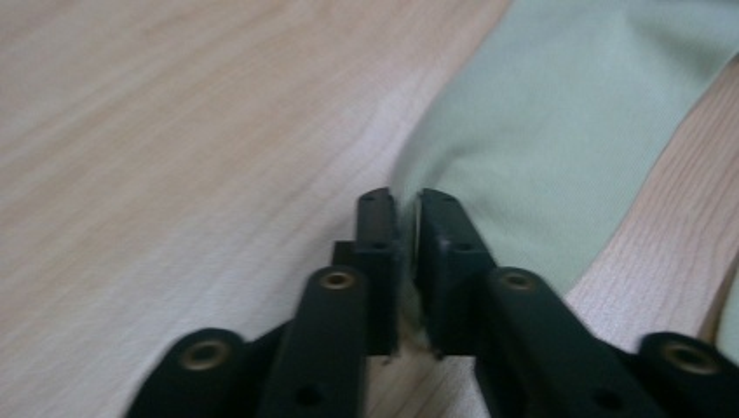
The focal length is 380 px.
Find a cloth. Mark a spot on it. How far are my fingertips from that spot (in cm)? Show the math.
Where the fingertips would meet: pixel (401, 234), depth: about 11.4 cm
Cloth: pixel (544, 129), depth: about 11.7 cm
Ahead = object depth - fingertip depth = 11.7 - 11.4 = 0.3 cm
Right of the fingertips: about 4.5 cm
Down from the fingertips: about -3.2 cm
Straight-line distance = sqrt(ahead^2 + right^2 + down^2) = sqrt(0.3^2 + 4.5^2 + (-3.2)^2) = 5.5 cm
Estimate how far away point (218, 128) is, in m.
0.136
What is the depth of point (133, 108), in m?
0.140
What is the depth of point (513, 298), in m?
0.066
